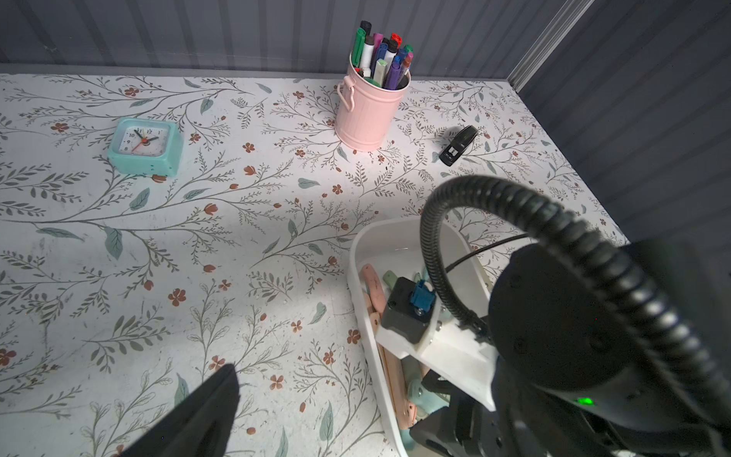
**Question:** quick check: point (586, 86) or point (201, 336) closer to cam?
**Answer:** Point (201, 336)

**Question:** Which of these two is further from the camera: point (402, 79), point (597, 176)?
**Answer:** Point (597, 176)

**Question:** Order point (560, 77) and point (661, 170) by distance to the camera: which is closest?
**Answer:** Point (661, 170)

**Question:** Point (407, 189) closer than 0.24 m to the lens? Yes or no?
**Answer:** No

